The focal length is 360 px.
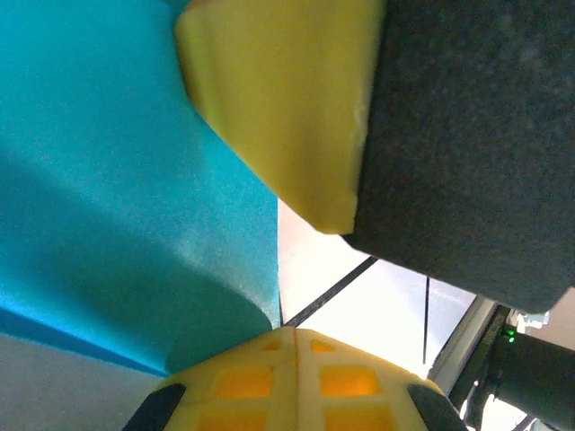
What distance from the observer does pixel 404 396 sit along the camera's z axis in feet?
0.198

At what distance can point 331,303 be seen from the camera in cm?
11.2

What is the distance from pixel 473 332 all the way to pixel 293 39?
28.7 cm

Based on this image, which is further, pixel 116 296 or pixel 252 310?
pixel 252 310

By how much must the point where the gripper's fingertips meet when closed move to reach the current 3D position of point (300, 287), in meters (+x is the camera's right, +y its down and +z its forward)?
(0.003, -0.015, 0.005)

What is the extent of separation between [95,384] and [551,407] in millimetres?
330

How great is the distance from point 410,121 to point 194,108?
0.039 m

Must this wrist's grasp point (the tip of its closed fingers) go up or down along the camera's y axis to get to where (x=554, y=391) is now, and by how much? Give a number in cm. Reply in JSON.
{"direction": "down", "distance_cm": 9.6}

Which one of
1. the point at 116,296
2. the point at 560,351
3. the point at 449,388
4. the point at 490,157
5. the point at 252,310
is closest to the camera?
the point at 490,157

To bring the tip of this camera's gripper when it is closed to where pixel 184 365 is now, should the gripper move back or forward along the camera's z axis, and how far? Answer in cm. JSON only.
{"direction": "back", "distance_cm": 2.2}

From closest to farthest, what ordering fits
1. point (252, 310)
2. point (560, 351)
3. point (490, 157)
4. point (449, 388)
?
point (490, 157)
point (252, 310)
point (449, 388)
point (560, 351)

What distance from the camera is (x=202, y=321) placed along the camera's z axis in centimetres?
7.4

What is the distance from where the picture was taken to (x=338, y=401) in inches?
2.34

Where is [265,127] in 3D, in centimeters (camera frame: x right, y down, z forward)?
(-0.3, -1.2, 4.7)

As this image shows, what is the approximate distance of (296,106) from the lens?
1.61 inches

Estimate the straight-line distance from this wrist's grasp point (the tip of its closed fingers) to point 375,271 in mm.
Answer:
51

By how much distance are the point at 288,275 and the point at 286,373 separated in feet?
0.097

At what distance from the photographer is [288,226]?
9.0 centimetres

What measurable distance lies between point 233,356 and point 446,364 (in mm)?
198

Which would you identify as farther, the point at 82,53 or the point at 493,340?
the point at 493,340

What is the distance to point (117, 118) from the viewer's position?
0.054 meters

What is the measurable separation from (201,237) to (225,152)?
0.68 inches

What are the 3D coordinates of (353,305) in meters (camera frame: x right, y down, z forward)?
(0.023, 0.030, 0.123)

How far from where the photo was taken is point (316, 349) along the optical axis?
7.8cm

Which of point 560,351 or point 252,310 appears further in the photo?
point 560,351

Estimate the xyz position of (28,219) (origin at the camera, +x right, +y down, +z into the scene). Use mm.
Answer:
(-35, 0, 48)

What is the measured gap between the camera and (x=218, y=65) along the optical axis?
49 millimetres
